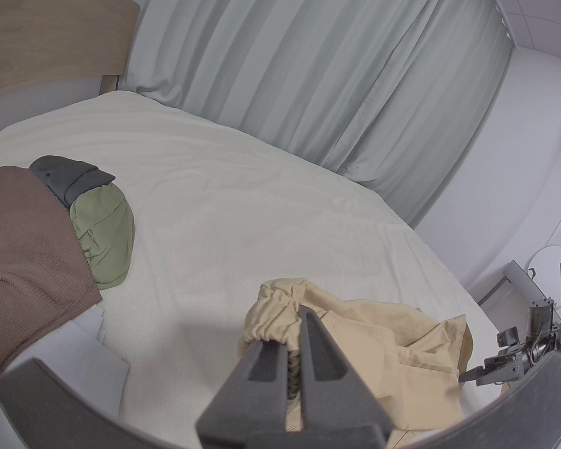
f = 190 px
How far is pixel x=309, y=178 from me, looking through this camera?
About 34 inches.
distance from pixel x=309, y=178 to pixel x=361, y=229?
About 14 inches.
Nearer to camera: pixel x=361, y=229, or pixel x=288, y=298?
Pixel x=288, y=298.
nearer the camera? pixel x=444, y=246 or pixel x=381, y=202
Pixel x=381, y=202.
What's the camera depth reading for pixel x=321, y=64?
About 33 inches.
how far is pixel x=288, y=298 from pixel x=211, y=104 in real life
About 45 inches.
